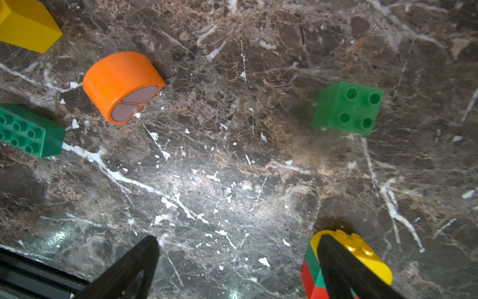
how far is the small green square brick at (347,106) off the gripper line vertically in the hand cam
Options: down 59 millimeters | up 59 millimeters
up 59 millimeters
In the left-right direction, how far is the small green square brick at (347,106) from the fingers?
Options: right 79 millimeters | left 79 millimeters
right 79 millimeters
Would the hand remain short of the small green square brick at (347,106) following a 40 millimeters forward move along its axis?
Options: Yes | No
Yes
